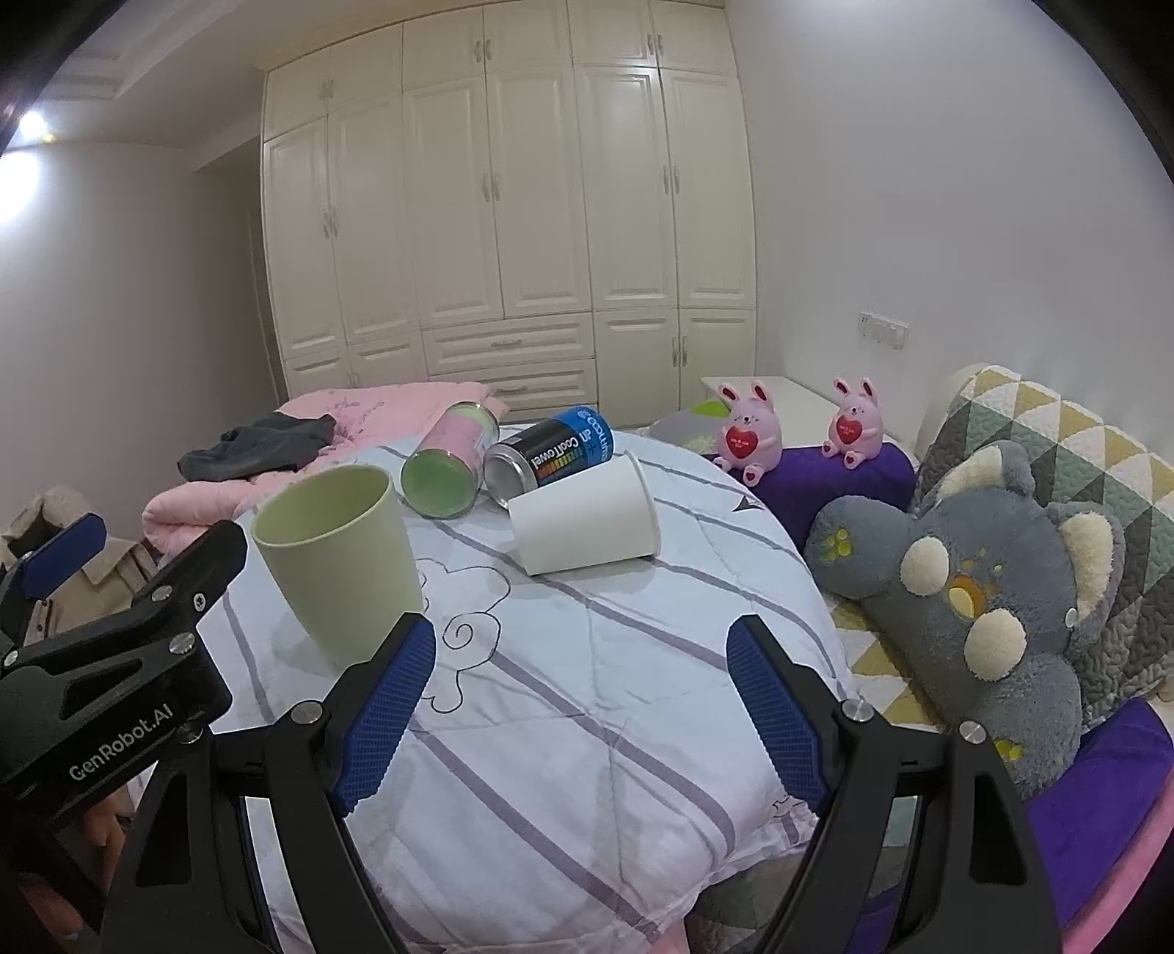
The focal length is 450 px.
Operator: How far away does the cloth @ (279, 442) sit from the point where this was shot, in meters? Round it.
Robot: around 0.96 meters
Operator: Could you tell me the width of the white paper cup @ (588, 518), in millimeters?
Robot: around 58 millimeters
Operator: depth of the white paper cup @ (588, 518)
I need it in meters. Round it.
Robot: around 0.27 meters
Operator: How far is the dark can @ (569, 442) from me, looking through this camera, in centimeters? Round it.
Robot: around 38 centimeters
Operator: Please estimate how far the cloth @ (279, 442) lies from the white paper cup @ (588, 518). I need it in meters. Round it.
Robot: around 1.03 meters
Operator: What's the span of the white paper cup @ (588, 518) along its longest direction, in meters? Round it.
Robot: around 0.09 meters
